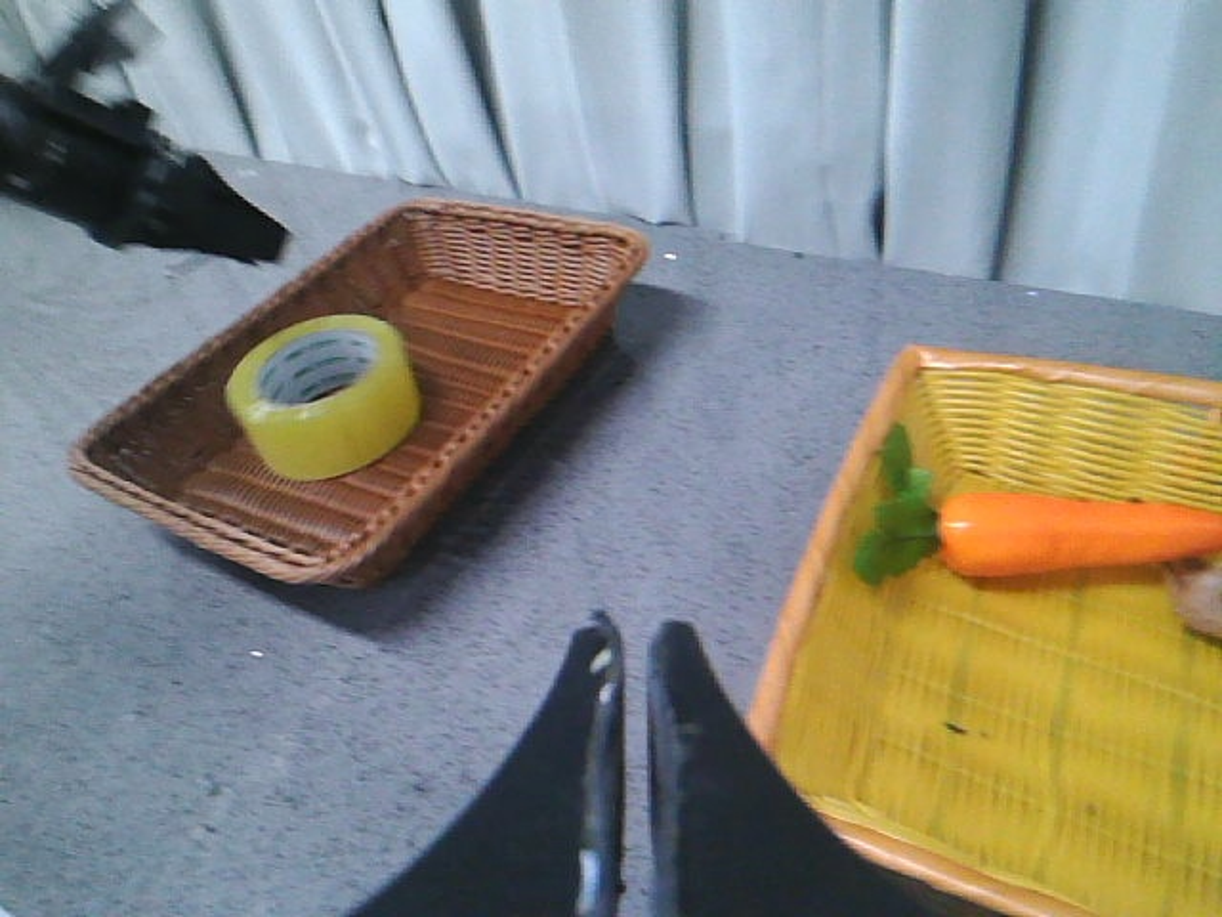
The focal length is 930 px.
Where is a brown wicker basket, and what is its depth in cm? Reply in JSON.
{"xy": [499, 295], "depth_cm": 72.0}
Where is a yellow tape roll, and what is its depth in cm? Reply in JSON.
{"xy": [346, 362], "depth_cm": 62.4}
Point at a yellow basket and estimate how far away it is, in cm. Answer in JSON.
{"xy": [1007, 740], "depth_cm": 40.1}
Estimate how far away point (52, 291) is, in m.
0.870
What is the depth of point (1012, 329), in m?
0.609
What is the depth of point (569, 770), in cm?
8.0
